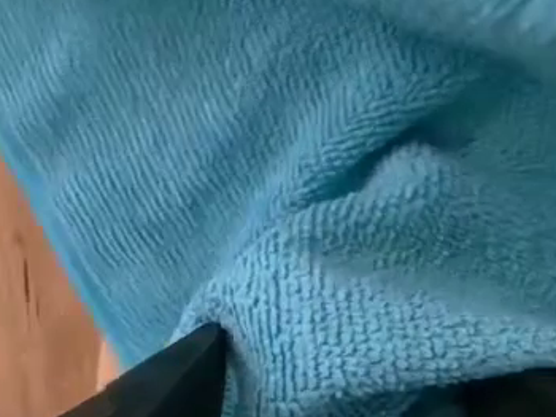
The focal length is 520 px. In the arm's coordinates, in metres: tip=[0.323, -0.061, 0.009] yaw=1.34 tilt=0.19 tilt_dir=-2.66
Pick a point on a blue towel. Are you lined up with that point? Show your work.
Blue towel: at (345, 346)
Going straight down, the gripper lands at: (348, 352)
Gap right in the image ≈ 0.001 m
Gap up in the image ≈ 0.010 m
Image right, in the arm's axes = (cos(yaw), sin(yaw)) = (cos(1.34), sin(1.34)) = (0.229, 0.973)
Image up, in the arm's axes = (-sin(yaw), cos(yaw)) = (-0.973, 0.229)
Move = gap right × image right + gap up × image up = 0.001 × (0.229, 0.973) + 0.010 × (-0.973, 0.229) = (-0.010, 0.003) m
Goal = tip + move = (0.323, -0.061) + (-0.010, 0.003) = (0.313, -0.058) m
Distance to move = √((-0.010)² + 0.003²) = 0.010 m
Lined up (within 0.02 m)? 0.010 < 0.02, so yes
